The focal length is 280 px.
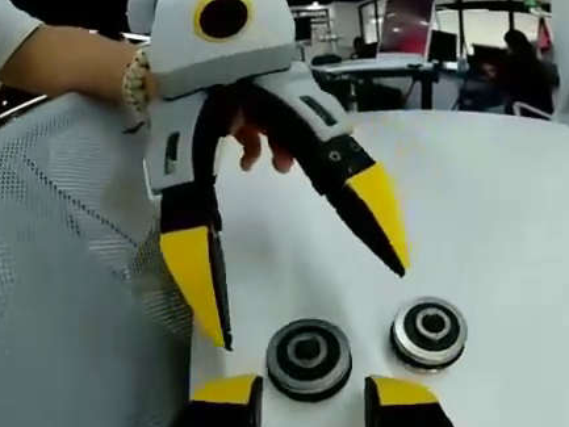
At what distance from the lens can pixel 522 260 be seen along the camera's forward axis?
16.1 cm

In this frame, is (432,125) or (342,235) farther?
(432,125)

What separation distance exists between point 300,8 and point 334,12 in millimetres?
660

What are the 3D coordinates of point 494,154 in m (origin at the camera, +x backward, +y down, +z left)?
(-0.339, -0.103, -0.325)

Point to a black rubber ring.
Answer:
(275,360)

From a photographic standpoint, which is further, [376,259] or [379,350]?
[376,259]

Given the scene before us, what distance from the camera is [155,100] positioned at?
0.436ft

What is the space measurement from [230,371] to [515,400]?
0.530ft

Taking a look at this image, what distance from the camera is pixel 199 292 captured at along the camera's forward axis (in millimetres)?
96

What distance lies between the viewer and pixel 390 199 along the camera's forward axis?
0.379 feet

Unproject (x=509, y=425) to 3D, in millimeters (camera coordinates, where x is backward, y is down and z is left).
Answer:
(-72, 104, -110)

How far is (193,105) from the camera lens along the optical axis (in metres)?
0.129

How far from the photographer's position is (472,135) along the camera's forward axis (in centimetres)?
41.1

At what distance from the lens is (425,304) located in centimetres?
13.2

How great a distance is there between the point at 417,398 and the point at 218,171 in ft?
1.163

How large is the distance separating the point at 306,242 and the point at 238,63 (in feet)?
0.471

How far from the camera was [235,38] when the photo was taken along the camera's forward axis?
0.112 m

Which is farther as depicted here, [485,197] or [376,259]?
[485,197]
